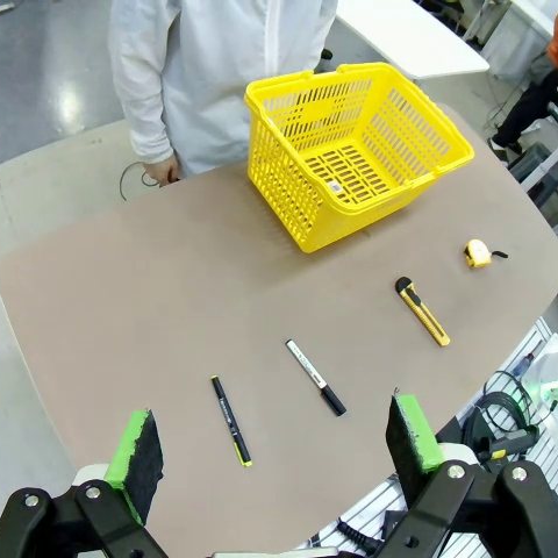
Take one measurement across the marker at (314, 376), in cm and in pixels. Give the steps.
Real span ≈ 13.9 cm
Opposite edges: (287, 341), (343, 414)
Span in the image = √((343 - 287)² + (414 - 341)²) = 92 px
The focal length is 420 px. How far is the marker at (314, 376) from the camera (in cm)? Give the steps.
Distance = focal length · real span / span in the image = 420 · 13.9 / 92 = 63.5 cm
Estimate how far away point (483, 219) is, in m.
0.85
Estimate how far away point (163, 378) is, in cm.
57.2
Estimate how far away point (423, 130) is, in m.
0.71
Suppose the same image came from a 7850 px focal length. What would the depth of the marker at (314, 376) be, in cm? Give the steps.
Distance = focal length · real span / span in the image = 7850 · 13.9 / 92 = 1186.0 cm
